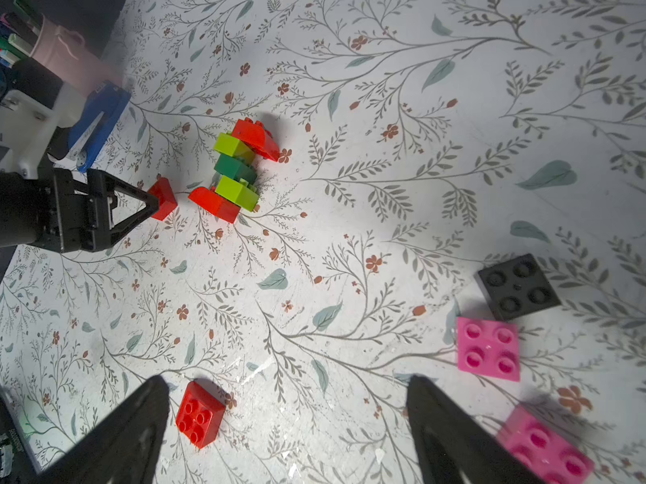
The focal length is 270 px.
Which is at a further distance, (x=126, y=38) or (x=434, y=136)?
(x=126, y=38)

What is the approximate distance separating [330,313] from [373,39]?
259 mm

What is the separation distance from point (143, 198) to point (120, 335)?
17.5cm

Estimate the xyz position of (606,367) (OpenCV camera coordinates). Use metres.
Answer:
(0.166, 0.069, 0.185)

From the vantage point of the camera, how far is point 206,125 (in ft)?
1.12

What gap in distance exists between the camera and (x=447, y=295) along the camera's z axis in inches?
8.56

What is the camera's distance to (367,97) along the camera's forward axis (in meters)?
0.27

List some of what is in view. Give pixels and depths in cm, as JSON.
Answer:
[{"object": "black brick", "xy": [517, 287], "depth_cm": 18.9}, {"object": "small rounded red brick", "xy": [163, 203], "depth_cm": 31.8}, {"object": "loose red square brick", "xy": [200, 414], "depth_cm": 23.6}]

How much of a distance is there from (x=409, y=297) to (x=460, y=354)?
4.9 centimetres

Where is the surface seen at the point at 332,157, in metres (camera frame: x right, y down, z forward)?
(0.008, -0.078, 0.272)

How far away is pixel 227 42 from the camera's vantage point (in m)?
0.36

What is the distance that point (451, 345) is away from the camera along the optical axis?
0.690 feet

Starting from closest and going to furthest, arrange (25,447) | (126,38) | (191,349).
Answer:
(191,349) < (25,447) < (126,38)

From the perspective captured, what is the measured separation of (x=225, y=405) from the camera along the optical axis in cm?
25.5

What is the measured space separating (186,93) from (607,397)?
500 mm

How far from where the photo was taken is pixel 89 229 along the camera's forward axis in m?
0.22

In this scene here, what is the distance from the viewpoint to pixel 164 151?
363mm

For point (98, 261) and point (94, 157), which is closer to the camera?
point (98, 261)
